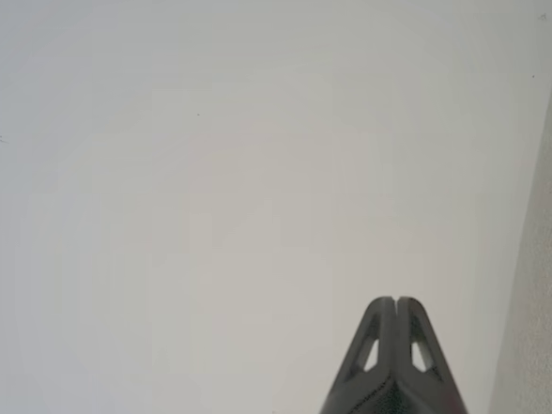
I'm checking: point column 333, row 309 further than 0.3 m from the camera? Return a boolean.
true
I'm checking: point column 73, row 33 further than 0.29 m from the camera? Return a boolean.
true
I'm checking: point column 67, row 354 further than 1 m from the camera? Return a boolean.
false
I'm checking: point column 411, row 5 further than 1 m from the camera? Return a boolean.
false
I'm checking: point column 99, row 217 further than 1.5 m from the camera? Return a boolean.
false
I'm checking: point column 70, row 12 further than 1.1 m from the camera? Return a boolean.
false
